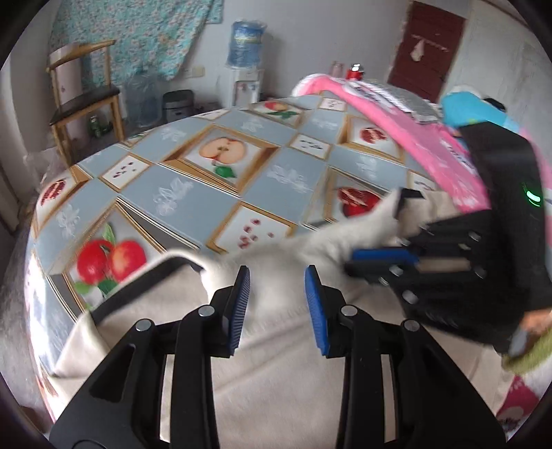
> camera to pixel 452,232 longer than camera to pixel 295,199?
no
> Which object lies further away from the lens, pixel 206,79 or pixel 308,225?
pixel 206,79
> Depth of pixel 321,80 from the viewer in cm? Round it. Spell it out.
fifty-seven centimetres
